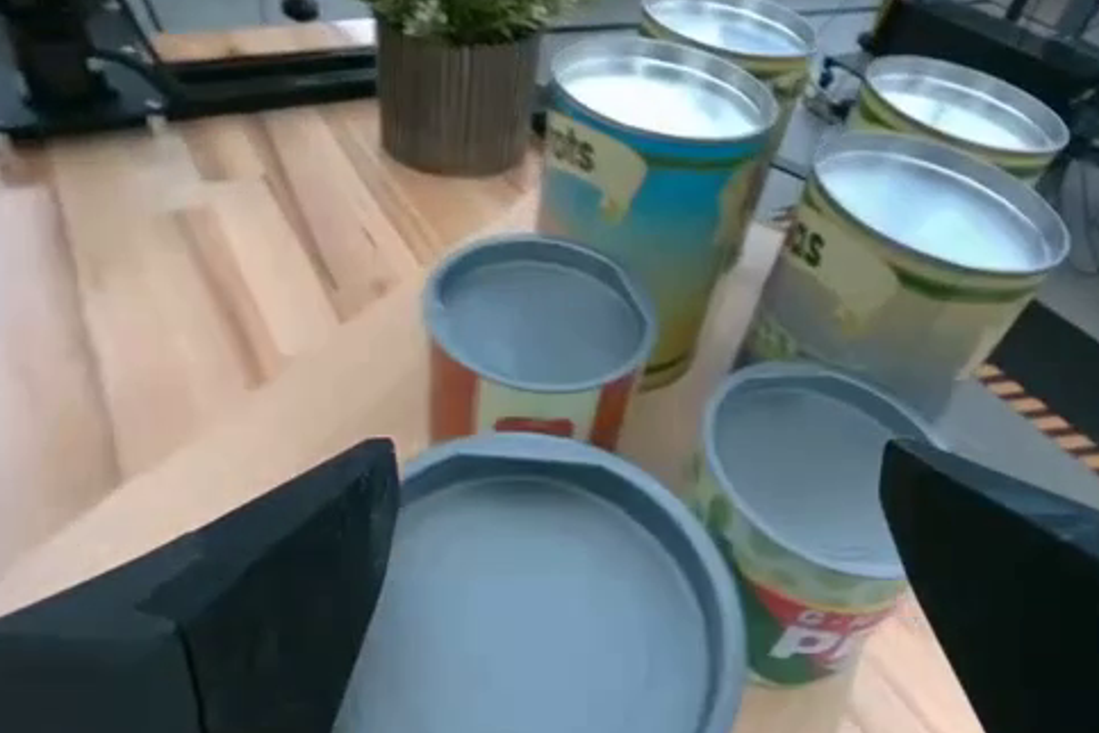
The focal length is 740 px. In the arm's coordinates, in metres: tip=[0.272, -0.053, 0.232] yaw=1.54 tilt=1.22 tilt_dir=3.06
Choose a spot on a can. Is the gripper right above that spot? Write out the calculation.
Can: pixel (660, 117)
Going straight down, the gripper lands: below the picture
Offset right in the picture ≈ 0.012 m
Offset up in the picture ≈ 0.127 m
Picture right, in the arm's axes = (cos(yaw), sin(yaw)) = (cos(1.54), sin(1.54)) = (0.031, 1.000)
Picture up, in the arm's axes = (-sin(yaw), cos(yaw)) = (-1.000, 0.031)
Move = offset right × picture right + offset up × picture up = 0.012 × (0.031, 1.000) + 0.127 × (-1.000, 0.031) = (-0.127, 0.016) m
Goal = tip + move = (0.272, -0.053) + (-0.127, 0.016) = (0.145, -0.037) m
Distance to move = √((-0.127)² + 0.016²) = 0.128 m
Lined up (within 0.02 m)? 0.128 ≥ 0.02, so no
